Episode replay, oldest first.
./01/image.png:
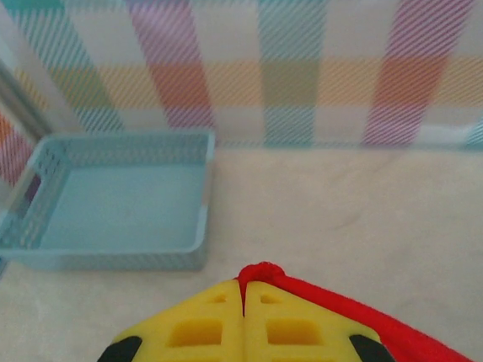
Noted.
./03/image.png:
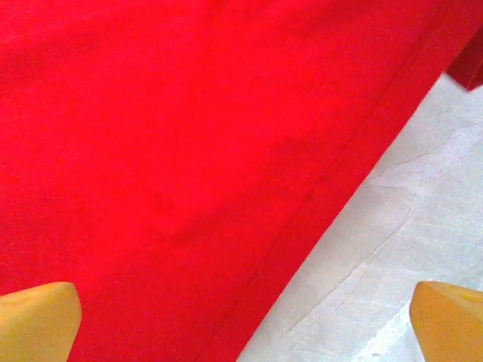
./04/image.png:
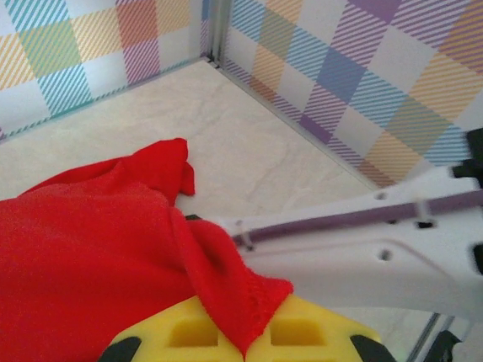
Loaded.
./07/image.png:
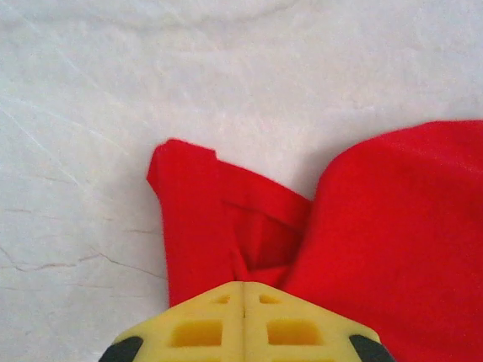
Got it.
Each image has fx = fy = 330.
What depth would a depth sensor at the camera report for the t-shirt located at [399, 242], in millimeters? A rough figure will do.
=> 180
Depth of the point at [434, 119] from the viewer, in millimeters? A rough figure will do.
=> 235
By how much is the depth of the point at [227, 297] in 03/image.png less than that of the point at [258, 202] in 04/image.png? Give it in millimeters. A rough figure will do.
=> 407
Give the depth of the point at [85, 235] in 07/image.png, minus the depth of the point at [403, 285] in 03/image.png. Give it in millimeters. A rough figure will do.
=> -29
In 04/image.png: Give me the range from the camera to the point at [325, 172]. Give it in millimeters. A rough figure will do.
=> 658
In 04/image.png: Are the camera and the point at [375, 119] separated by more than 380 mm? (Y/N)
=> Y
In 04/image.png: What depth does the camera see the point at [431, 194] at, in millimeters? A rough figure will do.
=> 159
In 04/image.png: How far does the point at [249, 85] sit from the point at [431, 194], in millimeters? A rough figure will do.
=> 749
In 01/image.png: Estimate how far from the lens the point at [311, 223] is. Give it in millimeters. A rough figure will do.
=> 500
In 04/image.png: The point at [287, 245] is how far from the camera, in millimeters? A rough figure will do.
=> 191
